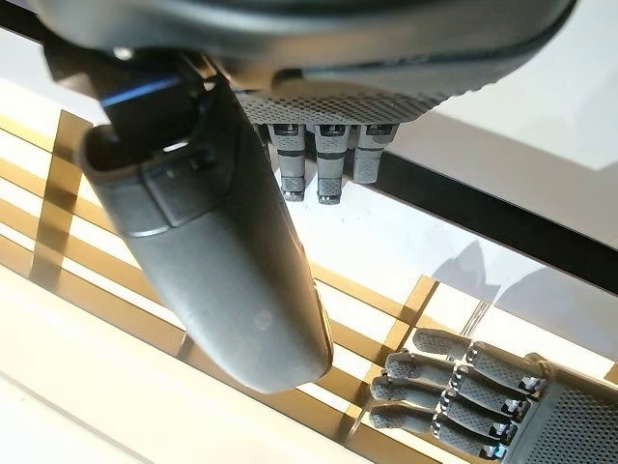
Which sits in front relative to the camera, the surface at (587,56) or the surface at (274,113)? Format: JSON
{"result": "surface at (274,113)"}
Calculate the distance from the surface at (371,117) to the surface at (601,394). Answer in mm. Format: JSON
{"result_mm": 224}
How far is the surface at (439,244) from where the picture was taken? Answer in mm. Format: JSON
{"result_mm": 197}
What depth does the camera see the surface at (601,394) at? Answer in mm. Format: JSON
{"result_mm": 173}
